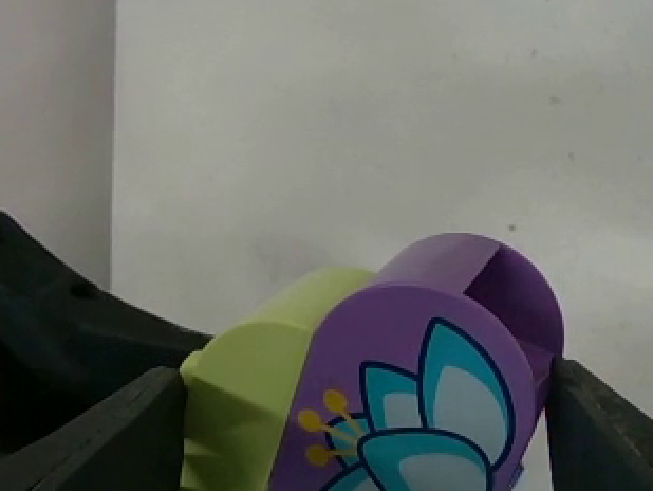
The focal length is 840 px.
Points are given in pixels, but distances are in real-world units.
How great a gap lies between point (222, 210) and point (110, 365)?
1.027 feet

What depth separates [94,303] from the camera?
8.70 inches

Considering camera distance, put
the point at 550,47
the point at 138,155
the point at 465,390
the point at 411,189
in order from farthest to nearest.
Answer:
1. the point at 138,155
2. the point at 411,189
3. the point at 550,47
4. the point at 465,390

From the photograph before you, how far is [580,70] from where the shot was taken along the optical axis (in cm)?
27.5

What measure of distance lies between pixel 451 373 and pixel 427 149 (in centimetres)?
22.9

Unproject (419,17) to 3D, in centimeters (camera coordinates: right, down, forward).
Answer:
(3.9, -9.4, 34.7)

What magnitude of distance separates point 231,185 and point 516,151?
0.24 meters

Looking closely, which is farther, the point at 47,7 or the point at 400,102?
the point at 47,7

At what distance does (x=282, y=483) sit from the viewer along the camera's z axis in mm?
141

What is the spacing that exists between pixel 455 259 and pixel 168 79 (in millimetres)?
478

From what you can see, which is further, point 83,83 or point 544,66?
point 83,83

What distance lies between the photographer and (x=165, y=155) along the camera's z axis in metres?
0.60

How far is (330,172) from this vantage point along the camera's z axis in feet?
1.34

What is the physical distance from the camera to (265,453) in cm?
14.2

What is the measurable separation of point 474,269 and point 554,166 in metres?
0.16

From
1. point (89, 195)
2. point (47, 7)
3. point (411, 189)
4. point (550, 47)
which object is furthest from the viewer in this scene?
point (89, 195)

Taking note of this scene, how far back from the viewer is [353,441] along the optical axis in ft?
0.44

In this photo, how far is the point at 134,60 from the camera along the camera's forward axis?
0.64m

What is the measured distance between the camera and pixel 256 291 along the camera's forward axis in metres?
0.48

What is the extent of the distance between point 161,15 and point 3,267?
40.2 cm

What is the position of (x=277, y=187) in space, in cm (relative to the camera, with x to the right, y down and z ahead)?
(-2.5, -3.1, 45.8)

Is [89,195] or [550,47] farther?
[89,195]

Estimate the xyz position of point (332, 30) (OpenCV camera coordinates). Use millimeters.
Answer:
(4, -103, 405)
